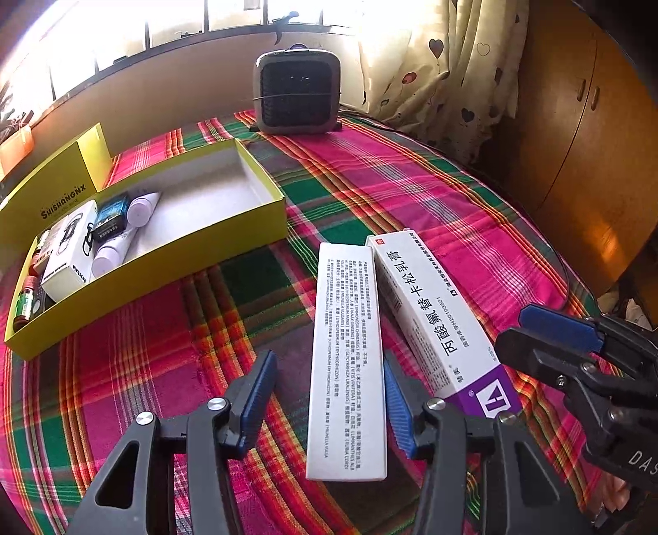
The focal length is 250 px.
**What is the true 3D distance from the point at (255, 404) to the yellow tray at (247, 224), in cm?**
11.1cm.

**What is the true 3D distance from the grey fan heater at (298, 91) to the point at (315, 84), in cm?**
2.3cm.

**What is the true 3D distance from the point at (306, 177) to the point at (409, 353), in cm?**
19.2cm.

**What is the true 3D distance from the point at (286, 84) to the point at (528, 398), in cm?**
40.3cm.

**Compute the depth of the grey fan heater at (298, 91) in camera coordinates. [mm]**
255mm.

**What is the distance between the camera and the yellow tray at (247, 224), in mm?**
151mm.

